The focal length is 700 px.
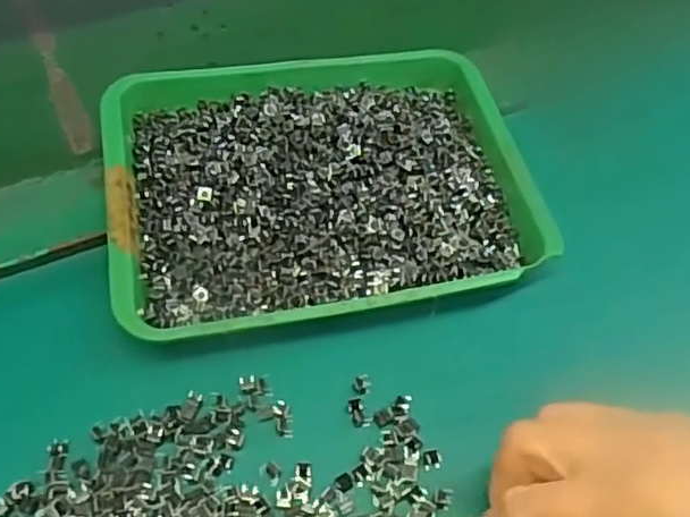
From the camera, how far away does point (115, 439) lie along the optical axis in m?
0.290

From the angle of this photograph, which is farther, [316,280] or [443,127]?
[443,127]

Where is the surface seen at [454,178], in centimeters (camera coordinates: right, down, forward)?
(5.8, -4.2, 36.9)

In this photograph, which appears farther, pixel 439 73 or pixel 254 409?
pixel 439 73

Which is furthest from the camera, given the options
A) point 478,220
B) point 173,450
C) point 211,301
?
point 478,220

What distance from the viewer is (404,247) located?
0.342 metres

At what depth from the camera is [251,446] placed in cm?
29.3

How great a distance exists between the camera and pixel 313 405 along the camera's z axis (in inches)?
12.06

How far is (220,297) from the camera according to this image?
0.323 metres

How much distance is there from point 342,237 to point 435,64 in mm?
146

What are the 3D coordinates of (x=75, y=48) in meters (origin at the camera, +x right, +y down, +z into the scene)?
(-0.180, -0.140, 0.462)

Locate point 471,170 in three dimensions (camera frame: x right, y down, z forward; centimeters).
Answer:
(6.8, -4.8, 37.7)

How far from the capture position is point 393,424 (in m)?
0.300

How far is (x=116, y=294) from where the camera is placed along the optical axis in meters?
0.312

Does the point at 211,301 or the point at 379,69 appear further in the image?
the point at 379,69

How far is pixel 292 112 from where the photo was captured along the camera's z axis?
0.382 m

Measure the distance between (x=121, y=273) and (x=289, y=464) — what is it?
115 millimetres

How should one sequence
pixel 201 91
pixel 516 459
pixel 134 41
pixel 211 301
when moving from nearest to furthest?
pixel 516 459, pixel 211 301, pixel 201 91, pixel 134 41

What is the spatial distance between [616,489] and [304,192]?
20.3 centimetres

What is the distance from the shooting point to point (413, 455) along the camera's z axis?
291 millimetres

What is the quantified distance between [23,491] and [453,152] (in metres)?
0.262

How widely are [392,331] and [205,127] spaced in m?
0.151

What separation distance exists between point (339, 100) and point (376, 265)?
0.366 feet
